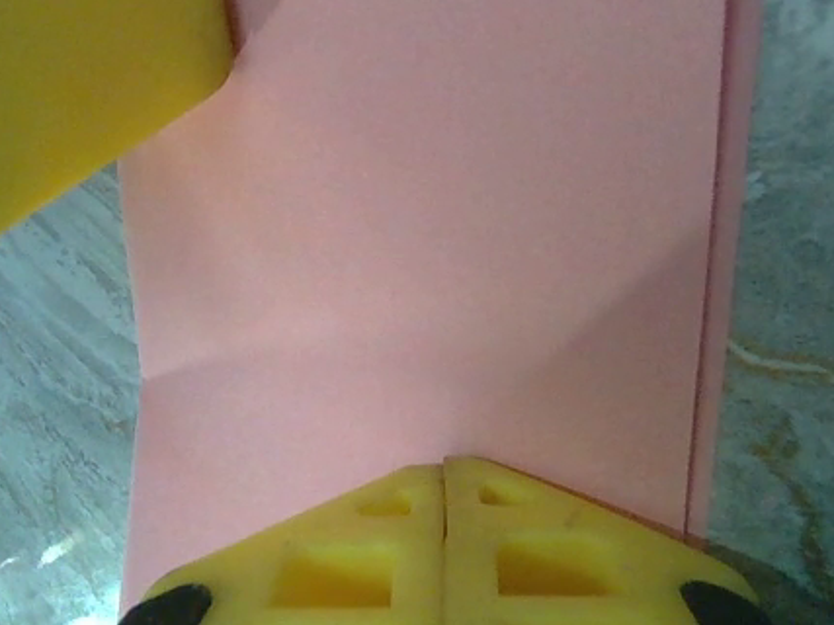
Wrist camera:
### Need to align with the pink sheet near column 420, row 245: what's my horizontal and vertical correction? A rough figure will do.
Left by 0 centimetres and up by 3 centimetres

